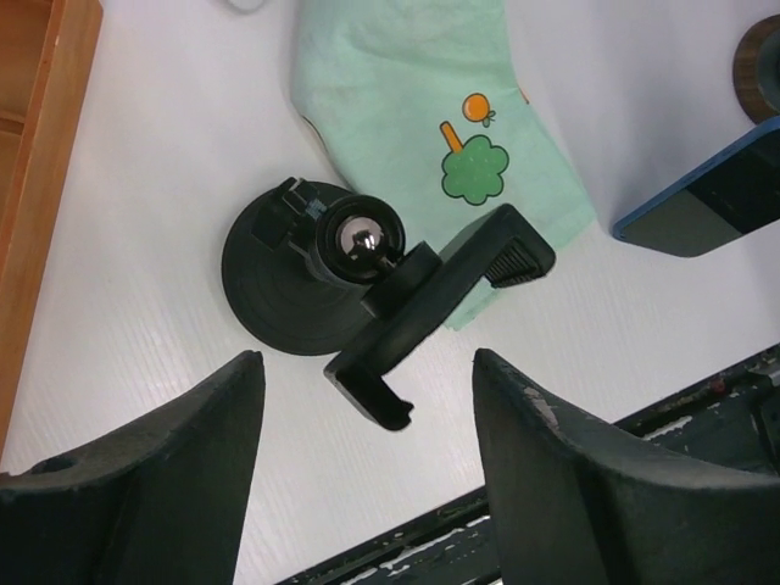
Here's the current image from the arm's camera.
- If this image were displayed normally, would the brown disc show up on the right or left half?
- Right.
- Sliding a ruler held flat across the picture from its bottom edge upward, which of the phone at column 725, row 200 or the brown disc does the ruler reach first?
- The phone.
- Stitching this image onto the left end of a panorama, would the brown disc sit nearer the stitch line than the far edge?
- Yes.
